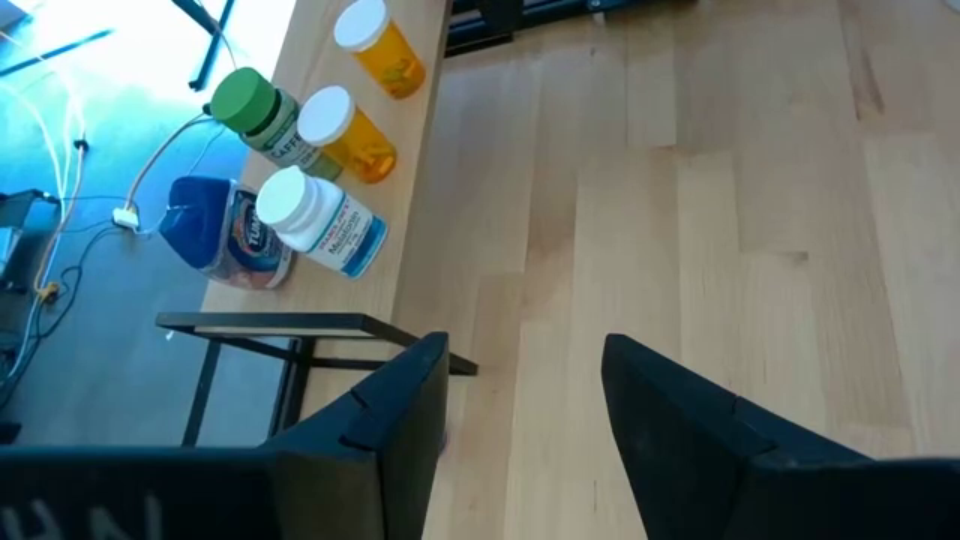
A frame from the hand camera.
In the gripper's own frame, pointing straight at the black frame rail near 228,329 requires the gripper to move down.
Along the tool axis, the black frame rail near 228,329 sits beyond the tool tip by 9 inches.
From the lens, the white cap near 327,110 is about 13 inches away.
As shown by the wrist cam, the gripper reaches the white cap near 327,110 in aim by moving up.
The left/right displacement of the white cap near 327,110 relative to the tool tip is 5 inches left.
